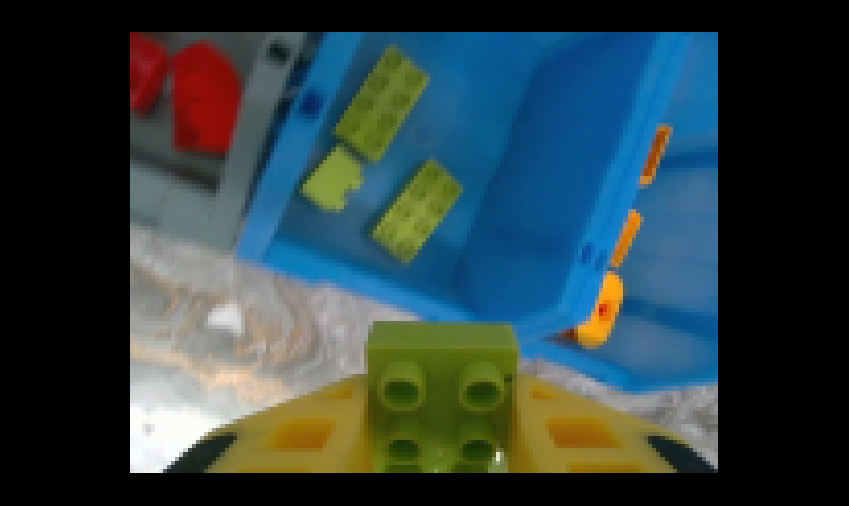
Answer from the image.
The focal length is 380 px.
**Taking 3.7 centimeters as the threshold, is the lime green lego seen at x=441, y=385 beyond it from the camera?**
yes

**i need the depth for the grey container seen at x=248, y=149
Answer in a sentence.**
That's 13.5 centimeters.

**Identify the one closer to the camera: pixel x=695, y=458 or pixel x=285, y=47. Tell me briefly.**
Pixel x=695, y=458.

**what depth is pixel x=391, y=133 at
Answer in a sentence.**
Pixel x=391, y=133 sits about 23.2 centimeters away.

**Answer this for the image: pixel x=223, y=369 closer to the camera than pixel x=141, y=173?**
no

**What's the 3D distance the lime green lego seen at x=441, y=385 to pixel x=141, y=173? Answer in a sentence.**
It comes to 15.4 centimeters.

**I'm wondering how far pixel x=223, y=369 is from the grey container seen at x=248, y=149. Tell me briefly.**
Around 15.7 centimeters, point to point.

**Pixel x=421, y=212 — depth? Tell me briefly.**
Roughly 24.5 centimeters.

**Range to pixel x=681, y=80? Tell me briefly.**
Depth: 26.3 centimeters.

